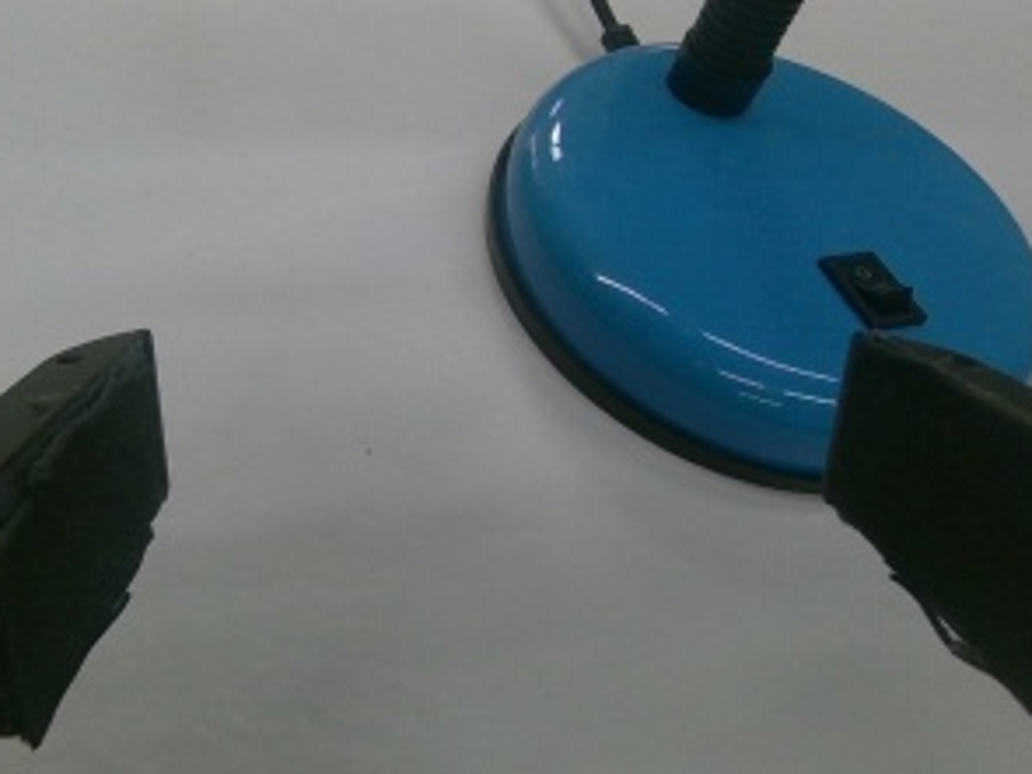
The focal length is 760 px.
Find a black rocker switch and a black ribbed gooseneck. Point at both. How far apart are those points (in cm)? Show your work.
Black rocker switch: pixel (876, 285), depth ~ 16.7 cm
Black ribbed gooseneck: pixel (746, 12), depth ~ 18.4 cm
Offset across the image ~ 7.1 cm
Depth offset = 18.4 - 16.7 = 1.7 cm
Straight-line distance = sqrt(offset across the image**2 + depth offset**2) = sqrt(7.1**2 + 1.7**2) = 7.3 cm
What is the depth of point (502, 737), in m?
0.13
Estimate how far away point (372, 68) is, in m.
0.24
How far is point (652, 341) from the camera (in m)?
0.16
